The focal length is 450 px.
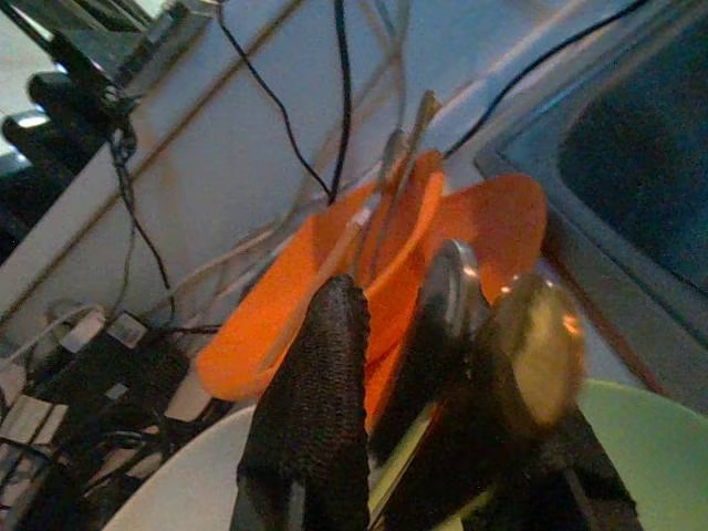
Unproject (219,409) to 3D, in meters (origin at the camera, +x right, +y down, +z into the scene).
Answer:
(-0.114, 0.120, 0.369)

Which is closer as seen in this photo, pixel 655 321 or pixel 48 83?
pixel 655 321

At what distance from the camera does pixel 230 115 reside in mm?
412

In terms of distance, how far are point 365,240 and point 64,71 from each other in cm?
39.4

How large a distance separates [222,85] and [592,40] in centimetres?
32.2

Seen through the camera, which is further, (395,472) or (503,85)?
(503,85)

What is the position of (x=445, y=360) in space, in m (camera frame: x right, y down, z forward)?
(0.013, 0.015, 0.069)

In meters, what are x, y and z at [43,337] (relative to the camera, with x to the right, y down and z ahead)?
(-0.375, 0.088, 0.531)

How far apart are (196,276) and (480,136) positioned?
0.34m

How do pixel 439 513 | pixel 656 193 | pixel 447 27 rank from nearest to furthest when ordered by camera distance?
pixel 439 513, pixel 656 193, pixel 447 27

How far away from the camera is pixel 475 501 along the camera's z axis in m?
0.07

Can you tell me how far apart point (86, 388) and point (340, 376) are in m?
0.50

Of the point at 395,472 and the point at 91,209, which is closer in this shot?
the point at 395,472

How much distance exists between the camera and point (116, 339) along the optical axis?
1.583 feet

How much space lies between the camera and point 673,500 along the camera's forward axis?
4.04 inches

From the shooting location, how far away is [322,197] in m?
0.45

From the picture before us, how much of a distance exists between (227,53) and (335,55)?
9.5cm

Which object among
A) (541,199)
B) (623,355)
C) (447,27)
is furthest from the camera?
(447,27)

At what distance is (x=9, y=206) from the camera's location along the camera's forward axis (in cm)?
52.4

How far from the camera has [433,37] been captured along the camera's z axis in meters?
0.39

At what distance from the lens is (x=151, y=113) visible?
0.42m

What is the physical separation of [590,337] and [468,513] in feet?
0.41

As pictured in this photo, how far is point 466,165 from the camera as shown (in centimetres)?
38.0
